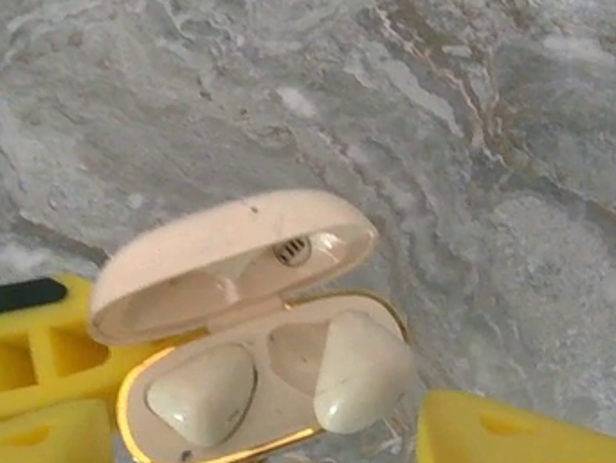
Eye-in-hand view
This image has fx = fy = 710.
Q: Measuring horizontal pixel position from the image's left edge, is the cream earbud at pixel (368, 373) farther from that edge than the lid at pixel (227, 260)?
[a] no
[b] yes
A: [b] yes
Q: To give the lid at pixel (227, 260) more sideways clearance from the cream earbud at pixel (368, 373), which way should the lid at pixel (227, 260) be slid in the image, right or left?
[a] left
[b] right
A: [a] left
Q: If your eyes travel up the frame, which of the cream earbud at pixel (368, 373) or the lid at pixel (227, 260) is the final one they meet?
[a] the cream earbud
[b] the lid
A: [b] the lid
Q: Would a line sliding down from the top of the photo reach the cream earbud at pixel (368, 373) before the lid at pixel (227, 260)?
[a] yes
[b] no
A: [b] no
